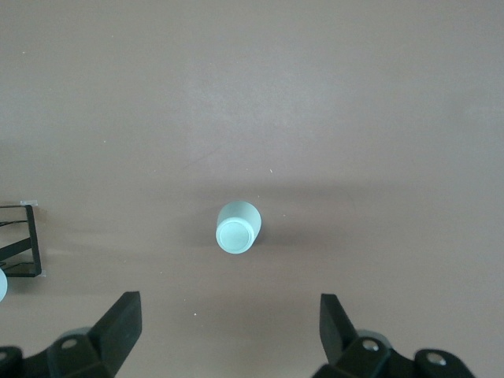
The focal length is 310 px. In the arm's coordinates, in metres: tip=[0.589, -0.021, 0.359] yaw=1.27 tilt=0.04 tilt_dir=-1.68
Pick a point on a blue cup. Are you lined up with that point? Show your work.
Blue cup: at (239, 220)
Spot straight below the gripper: (254, 198)
Error right in the image ≈ -0.021 m
Error up in the image ≈ -0.018 m
Image right, in the arm's axes = (cos(yaw), sin(yaw)) = (cos(1.27), sin(1.27)) = (0.296, 0.955)
Image up, in the arm's axes = (-sin(yaw), cos(yaw)) = (-0.955, 0.296)
Move = error right × image right + error up × image up = -0.021 × (0.296, 0.955) + (-0.018) × (-0.955, 0.296) = (0.011, -0.025) m
New position = tip + move = (0.589, -0.021) + (0.011, -0.025) = (0.600, -0.046) m
Distance to move = √(0.011² + (-0.025)²) = 0.027 m
Lined up (within 0.02 m)? 0.027 ≥ 0.02, so no
